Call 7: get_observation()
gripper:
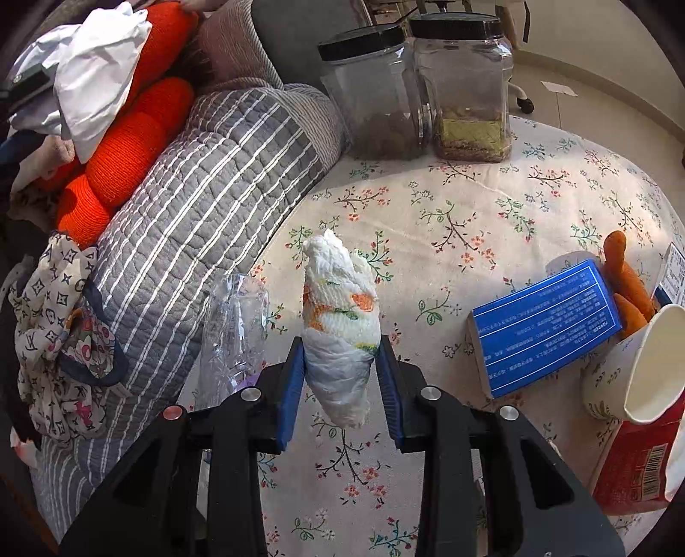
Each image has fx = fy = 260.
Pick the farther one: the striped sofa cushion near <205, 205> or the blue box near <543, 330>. the striped sofa cushion
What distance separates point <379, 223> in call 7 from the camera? 24.5cm
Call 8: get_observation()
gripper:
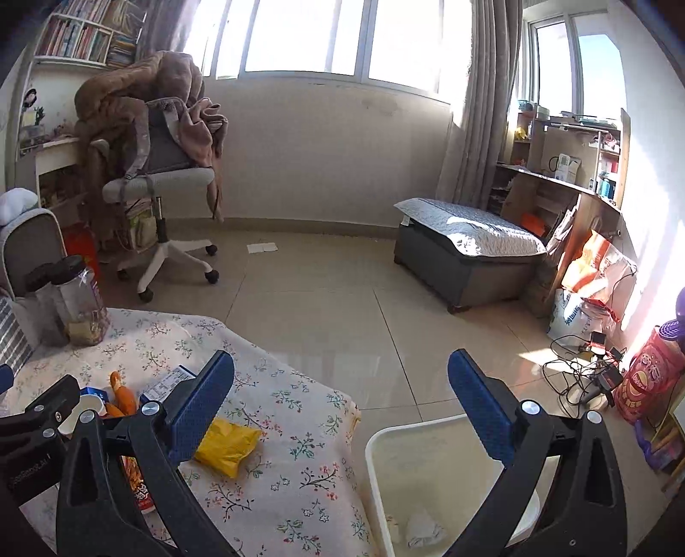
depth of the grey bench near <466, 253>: 88.6cm
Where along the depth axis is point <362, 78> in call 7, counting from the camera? 20.2cm
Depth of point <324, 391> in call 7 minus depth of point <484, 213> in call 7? -10.4cm
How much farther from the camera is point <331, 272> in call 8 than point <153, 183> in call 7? 107.5cm
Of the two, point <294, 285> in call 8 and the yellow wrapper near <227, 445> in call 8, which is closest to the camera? the yellow wrapper near <227, 445> in call 8
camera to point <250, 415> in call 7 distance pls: 6.8cm
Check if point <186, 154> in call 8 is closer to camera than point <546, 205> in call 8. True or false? true
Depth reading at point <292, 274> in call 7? 25.1cm
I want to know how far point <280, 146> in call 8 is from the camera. 149.6cm
